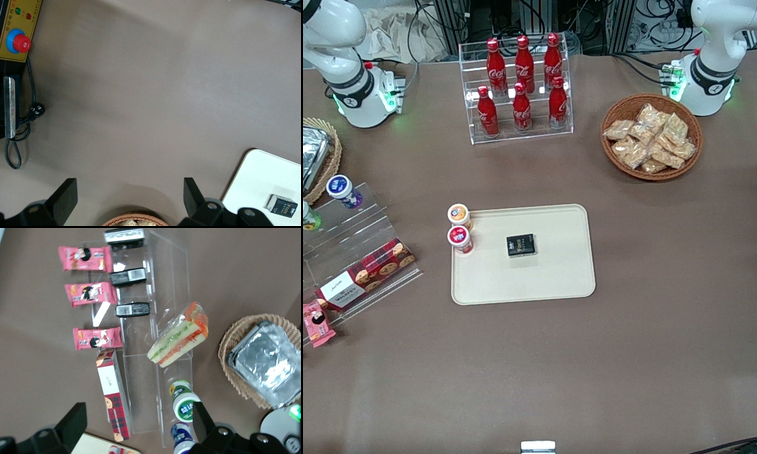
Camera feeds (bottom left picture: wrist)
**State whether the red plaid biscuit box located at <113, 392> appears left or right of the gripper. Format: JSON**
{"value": "left"}

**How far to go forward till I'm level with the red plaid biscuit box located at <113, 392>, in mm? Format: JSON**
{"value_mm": 286}

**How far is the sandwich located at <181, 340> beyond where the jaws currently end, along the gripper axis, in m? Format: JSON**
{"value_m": 0.16}

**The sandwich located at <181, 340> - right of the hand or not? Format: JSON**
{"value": true}

